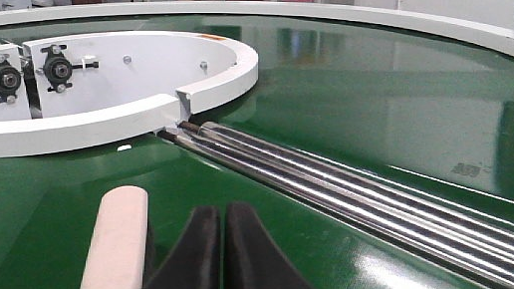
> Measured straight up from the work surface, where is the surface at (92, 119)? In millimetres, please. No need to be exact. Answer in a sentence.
Its height is 38 millimeters.
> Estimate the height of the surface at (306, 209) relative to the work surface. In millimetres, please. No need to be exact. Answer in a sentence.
Its height is 0 millimeters.
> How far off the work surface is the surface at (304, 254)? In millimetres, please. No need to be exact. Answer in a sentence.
It's 0 millimeters up.
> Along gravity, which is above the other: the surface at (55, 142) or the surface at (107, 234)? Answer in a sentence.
The surface at (107, 234) is higher.
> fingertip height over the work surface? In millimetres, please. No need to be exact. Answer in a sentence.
I'd estimate 183 millimeters.
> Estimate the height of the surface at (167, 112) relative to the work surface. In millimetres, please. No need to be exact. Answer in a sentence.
Its height is 26 millimeters.
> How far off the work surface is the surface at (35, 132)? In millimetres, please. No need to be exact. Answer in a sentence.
It's 34 millimeters up.
